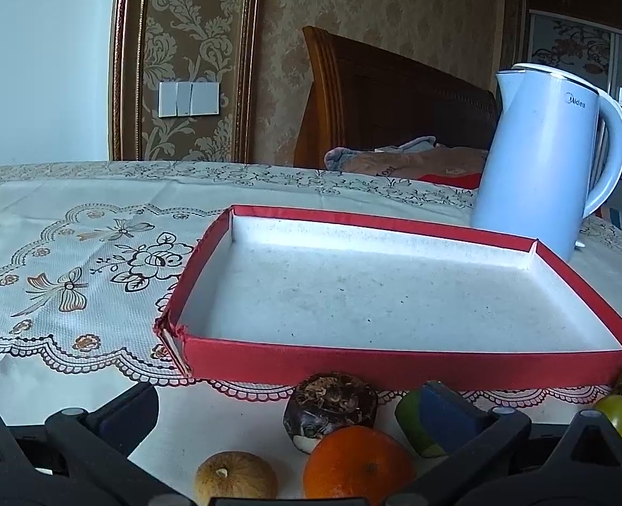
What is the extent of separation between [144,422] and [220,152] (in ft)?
3.397

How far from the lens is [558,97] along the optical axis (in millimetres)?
376

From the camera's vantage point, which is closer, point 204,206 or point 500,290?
point 500,290

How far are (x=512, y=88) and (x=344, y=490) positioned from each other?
18.33 inches

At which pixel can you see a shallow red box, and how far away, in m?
(401,362), 0.198 m

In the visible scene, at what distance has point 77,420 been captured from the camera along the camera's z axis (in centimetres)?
8.0

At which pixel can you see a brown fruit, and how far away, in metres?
(234, 475), 0.126 metres

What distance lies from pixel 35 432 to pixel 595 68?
3888 millimetres

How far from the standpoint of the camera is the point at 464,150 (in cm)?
169.0

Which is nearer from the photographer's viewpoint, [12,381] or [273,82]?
[12,381]

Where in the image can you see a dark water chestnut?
[329,402]

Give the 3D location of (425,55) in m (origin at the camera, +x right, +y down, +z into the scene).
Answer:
(0.555, -0.956, 1.729)

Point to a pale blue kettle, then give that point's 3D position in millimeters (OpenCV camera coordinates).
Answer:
(541, 162), at (268, -110, 407)

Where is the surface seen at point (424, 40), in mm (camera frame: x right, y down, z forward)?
(546, -1017, 1687)

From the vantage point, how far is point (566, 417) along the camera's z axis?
19.6cm

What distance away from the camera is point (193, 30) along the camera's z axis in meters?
0.874

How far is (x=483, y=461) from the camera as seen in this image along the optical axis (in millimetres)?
69

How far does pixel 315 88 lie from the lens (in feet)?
3.950

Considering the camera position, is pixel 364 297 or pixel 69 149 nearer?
pixel 364 297

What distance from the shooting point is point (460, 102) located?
194.9 centimetres

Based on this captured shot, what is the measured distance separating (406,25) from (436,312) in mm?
1689
